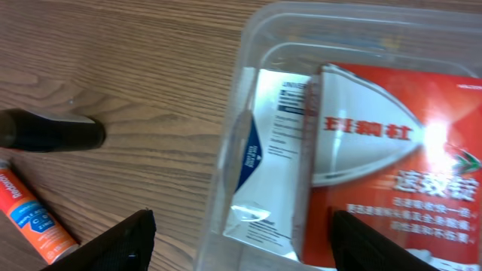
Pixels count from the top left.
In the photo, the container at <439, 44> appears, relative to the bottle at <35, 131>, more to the right.
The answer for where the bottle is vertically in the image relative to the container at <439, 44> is down.
